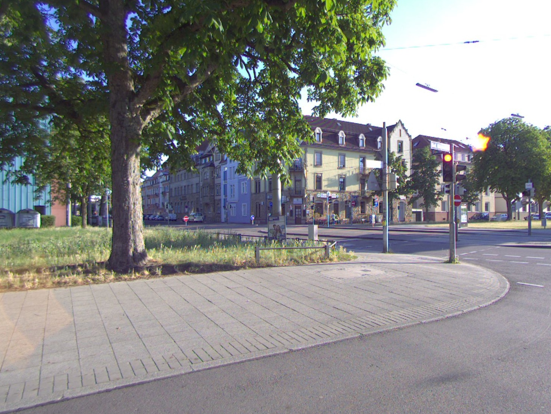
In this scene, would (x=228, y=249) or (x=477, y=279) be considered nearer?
(x=477, y=279)

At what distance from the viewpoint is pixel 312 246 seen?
11.2m

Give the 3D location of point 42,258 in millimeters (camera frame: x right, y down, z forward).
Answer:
(-5203, 1109, 8666)

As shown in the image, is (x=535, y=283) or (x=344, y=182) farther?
(x=344, y=182)

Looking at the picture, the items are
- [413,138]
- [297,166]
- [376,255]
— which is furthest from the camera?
[413,138]

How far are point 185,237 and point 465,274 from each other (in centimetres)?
1186

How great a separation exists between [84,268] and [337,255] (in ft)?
20.7

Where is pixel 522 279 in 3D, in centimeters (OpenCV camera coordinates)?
(525, 148, 765)

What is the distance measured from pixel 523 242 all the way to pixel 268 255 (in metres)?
11.8

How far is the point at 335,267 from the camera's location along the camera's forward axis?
27.6ft

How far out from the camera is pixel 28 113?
1119 cm

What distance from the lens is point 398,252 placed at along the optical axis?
41.6 feet

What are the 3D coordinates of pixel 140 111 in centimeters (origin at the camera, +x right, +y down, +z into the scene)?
(-284, -195, 807)

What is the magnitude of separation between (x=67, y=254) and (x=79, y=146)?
420 centimetres

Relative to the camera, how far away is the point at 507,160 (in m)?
59.7

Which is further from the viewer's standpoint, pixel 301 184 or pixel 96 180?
pixel 301 184

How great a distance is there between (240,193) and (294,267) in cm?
6131

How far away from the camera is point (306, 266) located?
335 inches

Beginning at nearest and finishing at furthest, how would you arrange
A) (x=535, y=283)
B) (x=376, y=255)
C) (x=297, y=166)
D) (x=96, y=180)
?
(x=535, y=283) → (x=376, y=255) → (x=96, y=180) → (x=297, y=166)

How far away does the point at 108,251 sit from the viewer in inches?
314

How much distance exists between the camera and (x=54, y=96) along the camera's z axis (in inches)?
405

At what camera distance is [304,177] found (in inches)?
2186

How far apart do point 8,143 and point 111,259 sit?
718 centimetres
